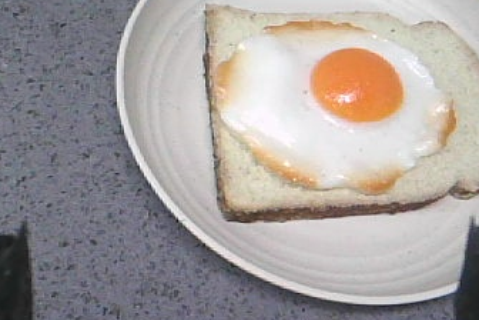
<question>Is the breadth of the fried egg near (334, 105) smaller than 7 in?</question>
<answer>Yes</answer>
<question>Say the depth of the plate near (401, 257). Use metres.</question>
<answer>I'd say 0.293 m.</answer>
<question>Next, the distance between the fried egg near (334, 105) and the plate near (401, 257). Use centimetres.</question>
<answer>Roughly 7.0 cm in a straight line.</answer>
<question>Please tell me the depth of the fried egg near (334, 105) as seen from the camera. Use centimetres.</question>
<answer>That's 30.4 cm.</answer>
